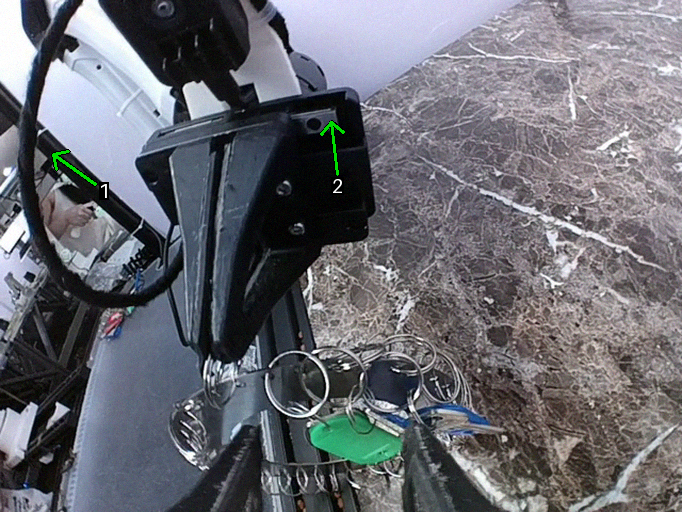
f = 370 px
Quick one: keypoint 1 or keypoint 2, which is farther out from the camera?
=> keypoint 1
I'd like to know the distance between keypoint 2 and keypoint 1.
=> 66.0 centimetres
